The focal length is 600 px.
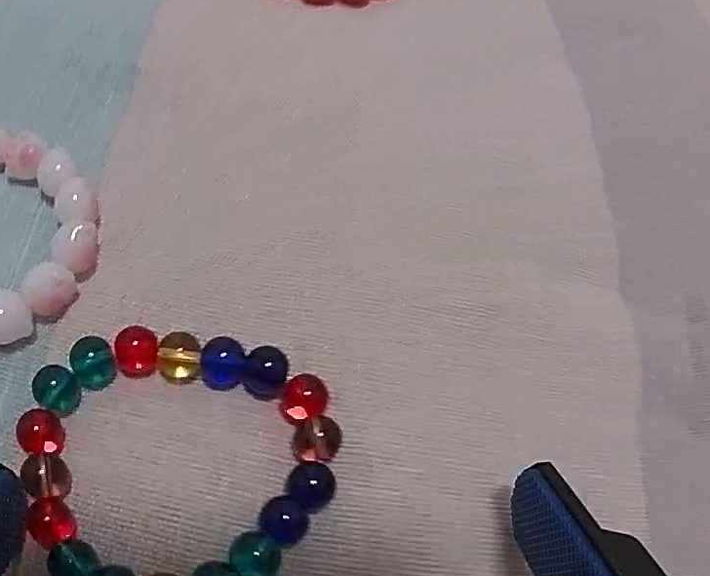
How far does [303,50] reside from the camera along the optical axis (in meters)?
0.180

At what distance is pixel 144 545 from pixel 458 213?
4.44 inches

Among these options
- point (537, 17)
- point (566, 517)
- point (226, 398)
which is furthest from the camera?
point (537, 17)

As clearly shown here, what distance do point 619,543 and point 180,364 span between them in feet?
0.297

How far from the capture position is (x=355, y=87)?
176 millimetres

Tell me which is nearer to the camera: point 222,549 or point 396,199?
point 222,549

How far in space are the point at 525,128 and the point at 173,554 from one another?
16.0cm

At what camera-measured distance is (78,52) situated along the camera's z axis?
0.160 metres

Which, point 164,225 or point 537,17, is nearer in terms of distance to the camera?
point 164,225

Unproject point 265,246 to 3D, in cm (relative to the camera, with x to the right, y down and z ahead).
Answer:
(-2.1, -1.0, 14.1)

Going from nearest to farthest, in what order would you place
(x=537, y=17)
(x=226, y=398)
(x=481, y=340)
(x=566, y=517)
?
(x=566, y=517), (x=226, y=398), (x=481, y=340), (x=537, y=17)

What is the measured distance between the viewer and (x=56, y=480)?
0.330ft

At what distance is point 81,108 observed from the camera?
0.149 metres

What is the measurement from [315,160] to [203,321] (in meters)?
0.056

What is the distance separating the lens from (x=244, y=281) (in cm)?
13.5

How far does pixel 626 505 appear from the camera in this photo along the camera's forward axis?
129mm

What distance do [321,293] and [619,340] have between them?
0.272ft

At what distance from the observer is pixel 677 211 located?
188 mm

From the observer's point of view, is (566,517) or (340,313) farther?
(340,313)

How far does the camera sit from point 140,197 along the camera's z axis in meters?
0.139

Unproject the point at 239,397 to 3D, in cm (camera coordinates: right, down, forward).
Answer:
(-2.4, 2.3, 12.1)

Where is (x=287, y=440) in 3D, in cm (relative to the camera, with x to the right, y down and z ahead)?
(-1.3, 3.1, 11.9)

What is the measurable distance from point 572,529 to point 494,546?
0.105 ft
